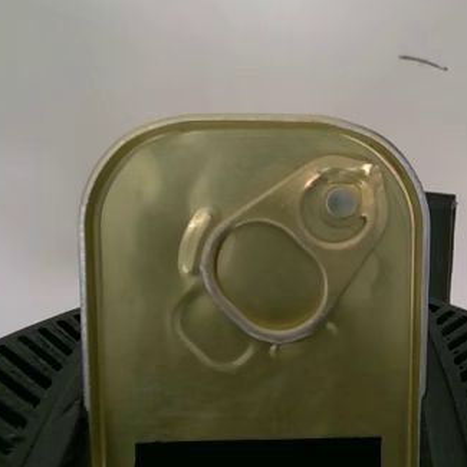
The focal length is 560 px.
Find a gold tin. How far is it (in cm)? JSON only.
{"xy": [255, 395], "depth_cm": 9.2}
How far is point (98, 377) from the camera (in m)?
0.090
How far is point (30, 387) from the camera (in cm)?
9.1
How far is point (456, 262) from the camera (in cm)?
25.2
